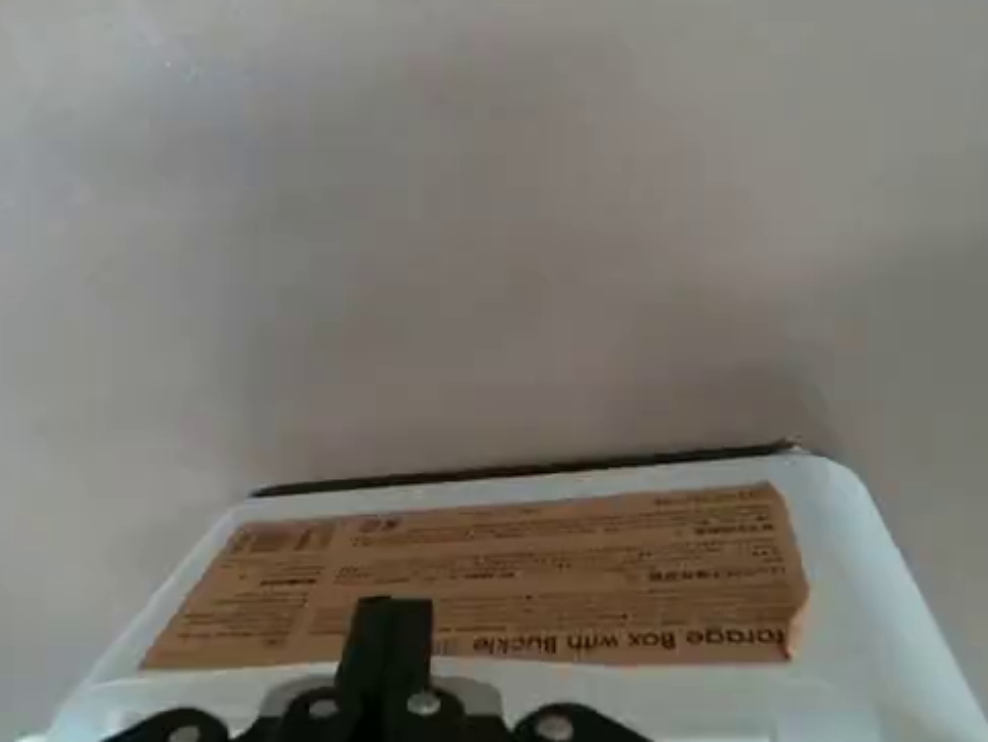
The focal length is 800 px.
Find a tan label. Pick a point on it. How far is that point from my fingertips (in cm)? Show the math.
Where the fingertips would meet: at (399, 632), depth ≈ 15.6 cm
Tan label: at (689, 576), depth ≈ 17.5 cm
Forward = object depth - fingertip depth = 17.5 - 15.6 = 1.9 cm
Right of the fingertips ≈ 6.3 cm
Down from the fingertips ≈ -0.5 cm
Straight-line distance = √(forward² + right² + down²) = √(1.9² + 6.3² + (-0.5)²) = 6.6 cm
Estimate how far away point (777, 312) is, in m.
0.203
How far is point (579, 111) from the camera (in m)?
0.192
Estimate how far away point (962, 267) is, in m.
0.189
